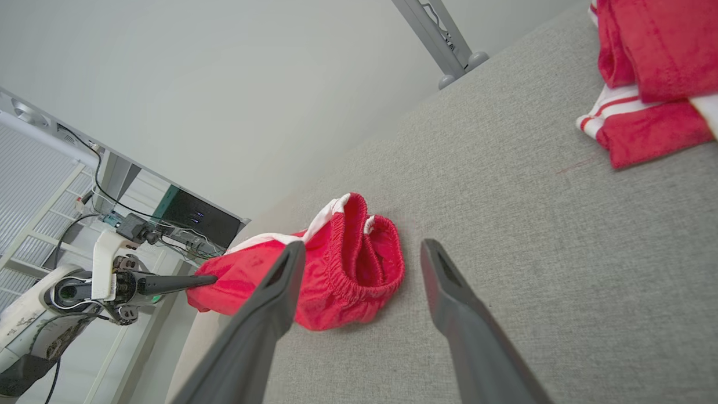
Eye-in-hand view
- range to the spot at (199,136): 0.891m.
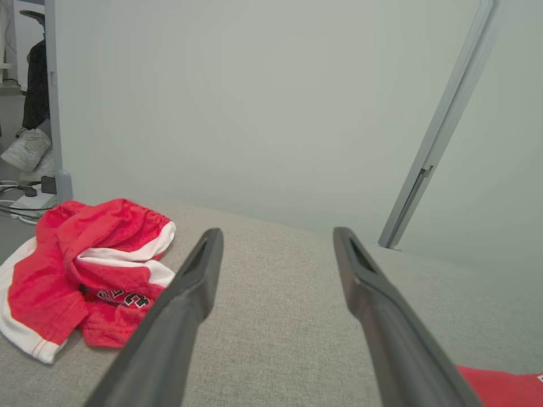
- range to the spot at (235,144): 0.771m.
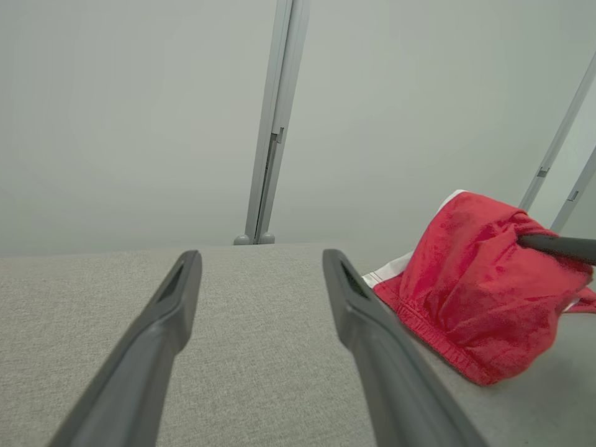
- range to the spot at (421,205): 0.992m.
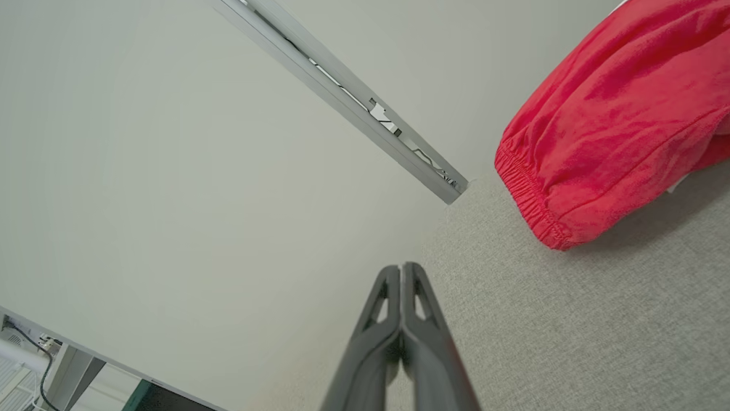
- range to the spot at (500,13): 0.620m.
